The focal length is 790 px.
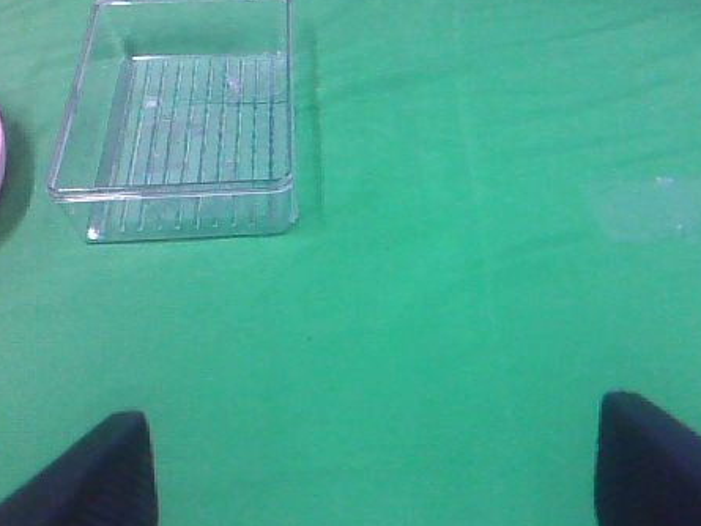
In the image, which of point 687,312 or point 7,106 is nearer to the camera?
point 687,312

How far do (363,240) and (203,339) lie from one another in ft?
0.35

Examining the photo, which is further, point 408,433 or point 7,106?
point 7,106

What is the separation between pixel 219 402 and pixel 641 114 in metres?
0.34

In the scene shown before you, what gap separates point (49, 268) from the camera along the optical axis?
0.45m

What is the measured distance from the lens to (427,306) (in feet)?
1.40

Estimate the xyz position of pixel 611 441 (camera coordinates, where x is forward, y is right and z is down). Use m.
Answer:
(0.113, 0.037, 0.026)

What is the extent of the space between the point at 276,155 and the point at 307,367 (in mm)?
157

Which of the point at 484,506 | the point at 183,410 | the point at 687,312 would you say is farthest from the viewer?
the point at 687,312

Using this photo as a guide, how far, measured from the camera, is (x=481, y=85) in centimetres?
54.2

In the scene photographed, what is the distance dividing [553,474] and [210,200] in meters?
0.23

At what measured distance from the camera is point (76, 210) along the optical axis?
0.43m

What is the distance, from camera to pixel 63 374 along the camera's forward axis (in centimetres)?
40.4

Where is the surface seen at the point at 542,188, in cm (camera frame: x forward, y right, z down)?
(48.2, 11.8, -4.6)

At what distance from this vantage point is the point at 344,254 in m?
0.45

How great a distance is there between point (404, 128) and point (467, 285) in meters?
0.13

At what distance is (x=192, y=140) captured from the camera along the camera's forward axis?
51.0 centimetres

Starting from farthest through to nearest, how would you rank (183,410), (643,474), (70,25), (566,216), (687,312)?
(70,25), (566,216), (687,312), (183,410), (643,474)

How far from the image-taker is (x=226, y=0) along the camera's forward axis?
21.76 inches

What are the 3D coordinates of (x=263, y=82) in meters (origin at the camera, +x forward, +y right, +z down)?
(0.547, -0.060, -0.125)

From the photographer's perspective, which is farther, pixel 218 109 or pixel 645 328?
pixel 218 109

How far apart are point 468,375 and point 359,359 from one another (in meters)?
0.06

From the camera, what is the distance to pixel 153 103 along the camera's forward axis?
53.3 cm
